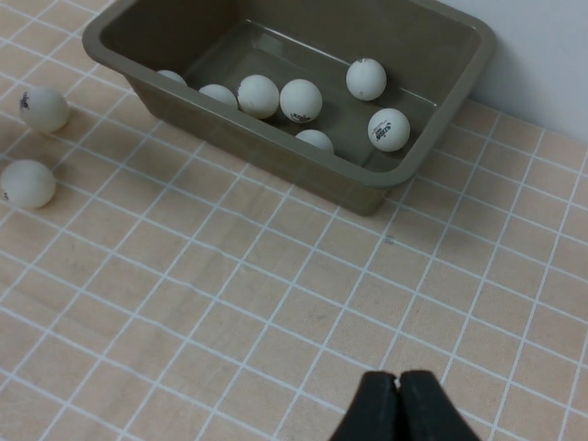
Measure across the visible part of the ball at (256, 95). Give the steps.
Actual size ≈ 4.0 cm
Endpoints: (238, 86), (278, 106)
Size in the image = √((278 - 238)² + (106 - 86)²) = 45 px
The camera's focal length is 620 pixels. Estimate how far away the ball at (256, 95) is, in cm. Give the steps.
Depth = focal length × actual size / size in the image = 620 × 4.0 / 45 = 55.1 cm
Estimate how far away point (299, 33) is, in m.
0.66
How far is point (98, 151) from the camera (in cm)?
56.2
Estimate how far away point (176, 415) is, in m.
0.45
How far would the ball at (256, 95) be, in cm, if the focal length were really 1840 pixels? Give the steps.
Depth = focal length × actual size / size in the image = 1840 × 4.0 / 45 = 163.6 cm
